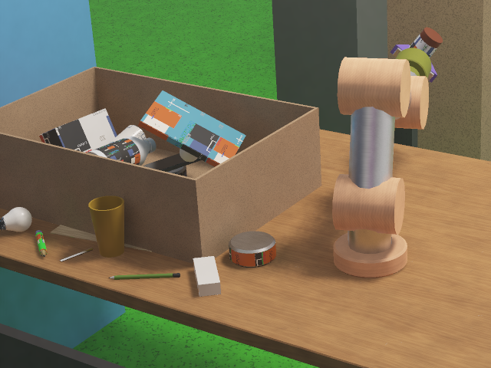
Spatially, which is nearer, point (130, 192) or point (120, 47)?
point (130, 192)

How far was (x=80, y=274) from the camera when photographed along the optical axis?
2.17 metres

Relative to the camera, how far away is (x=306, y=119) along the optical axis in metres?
2.36

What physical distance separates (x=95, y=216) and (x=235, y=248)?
10.38 inches

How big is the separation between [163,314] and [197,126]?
48.6 cm

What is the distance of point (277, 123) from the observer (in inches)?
96.74

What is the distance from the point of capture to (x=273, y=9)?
351.2cm

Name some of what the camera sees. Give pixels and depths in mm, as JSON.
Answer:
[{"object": "book", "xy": [191, 129], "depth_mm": 2385}, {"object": "block", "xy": [206, 276], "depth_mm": 2080}]

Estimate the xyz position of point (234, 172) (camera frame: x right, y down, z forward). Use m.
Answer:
(-0.020, -0.022, 2.188)

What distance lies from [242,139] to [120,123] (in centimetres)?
41.1

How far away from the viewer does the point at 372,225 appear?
2.06 metres

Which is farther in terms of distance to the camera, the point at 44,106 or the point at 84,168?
the point at 44,106

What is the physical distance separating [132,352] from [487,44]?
1.56 metres

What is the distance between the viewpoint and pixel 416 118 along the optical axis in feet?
7.28

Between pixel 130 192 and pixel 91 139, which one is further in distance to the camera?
pixel 91 139

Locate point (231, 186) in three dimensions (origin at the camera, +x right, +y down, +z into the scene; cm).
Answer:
(-2.6, 0.5, 218.9)

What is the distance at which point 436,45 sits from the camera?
2.44 m

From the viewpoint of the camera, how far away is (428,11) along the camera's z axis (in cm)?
390.8
